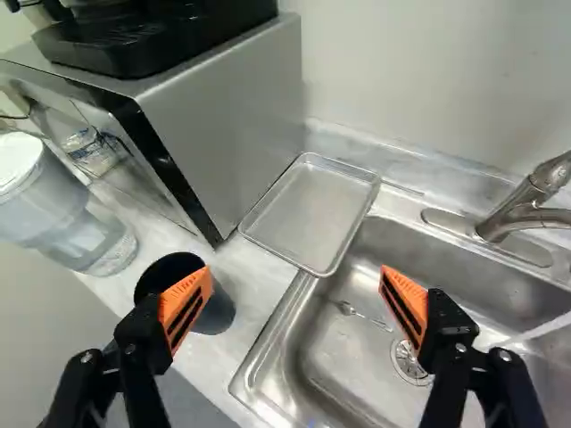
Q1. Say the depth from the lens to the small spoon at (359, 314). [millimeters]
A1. 585 mm

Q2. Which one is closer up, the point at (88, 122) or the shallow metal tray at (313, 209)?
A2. the point at (88, 122)

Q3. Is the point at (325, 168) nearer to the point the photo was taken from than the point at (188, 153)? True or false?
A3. false

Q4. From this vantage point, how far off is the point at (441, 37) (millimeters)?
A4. 352 mm

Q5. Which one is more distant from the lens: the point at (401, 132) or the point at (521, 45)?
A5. the point at (401, 132)

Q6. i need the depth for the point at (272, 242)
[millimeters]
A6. 478 mm

